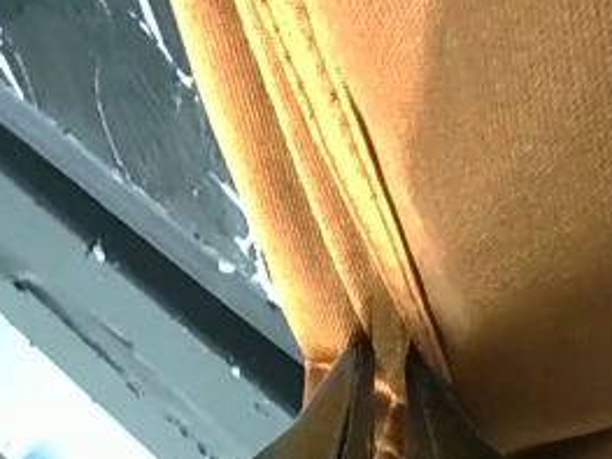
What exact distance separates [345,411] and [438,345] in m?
0.01

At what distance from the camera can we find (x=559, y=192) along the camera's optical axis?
8.2 centimetres

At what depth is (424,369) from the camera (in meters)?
0.12

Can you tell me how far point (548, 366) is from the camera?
0.324 ft

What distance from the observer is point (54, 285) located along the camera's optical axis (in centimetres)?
28.4

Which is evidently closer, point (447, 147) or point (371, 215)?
point (447, 147)

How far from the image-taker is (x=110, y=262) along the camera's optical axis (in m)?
0.24

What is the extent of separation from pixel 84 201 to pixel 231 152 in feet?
0.40

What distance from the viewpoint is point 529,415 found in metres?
0.11

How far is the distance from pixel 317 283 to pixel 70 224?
0.422 feet

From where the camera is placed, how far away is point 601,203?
80mm

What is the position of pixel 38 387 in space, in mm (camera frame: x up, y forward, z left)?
(-74, 433, 123)

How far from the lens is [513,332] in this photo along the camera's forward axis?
98 mm

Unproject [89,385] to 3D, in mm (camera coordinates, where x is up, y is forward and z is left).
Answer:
(-56, 336, 77)

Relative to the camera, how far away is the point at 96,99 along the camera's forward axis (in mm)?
184

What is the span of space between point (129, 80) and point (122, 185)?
0.04 metres

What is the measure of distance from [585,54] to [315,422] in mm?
57

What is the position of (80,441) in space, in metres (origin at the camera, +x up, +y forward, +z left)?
(-0.103, 0.450, 0.108)

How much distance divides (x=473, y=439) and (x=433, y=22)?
1.87 inches
